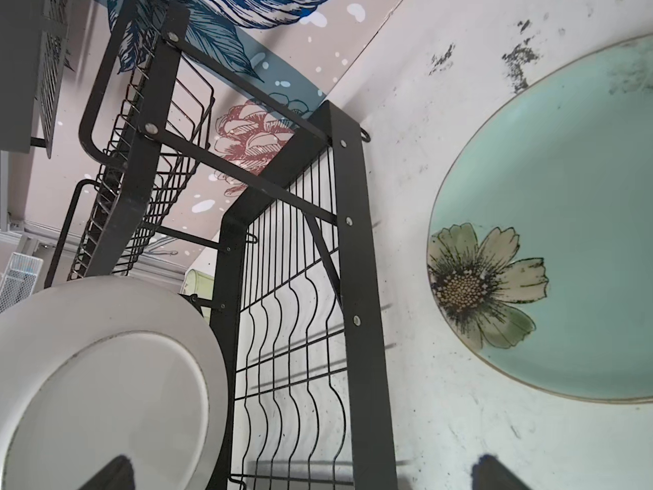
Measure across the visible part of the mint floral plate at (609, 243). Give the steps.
True span ≈ 19.4 cm
Edges: (608, 47), (608, 400)
Span in the image = 400 − 47 = 353 px
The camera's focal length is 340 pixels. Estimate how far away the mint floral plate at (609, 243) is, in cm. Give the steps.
Depth = focal length × true span ÷ span in the image = 340 × 19.4 ÷ 353 = 18.7 cm
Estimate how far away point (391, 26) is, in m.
0.443
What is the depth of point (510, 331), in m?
0.225
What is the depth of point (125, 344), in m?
0.219
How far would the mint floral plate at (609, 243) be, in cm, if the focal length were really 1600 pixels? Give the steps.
Depth = focal length × true span ÷ span in the image = 1600 × 19.4 ÷ 353 = 87.9 cm
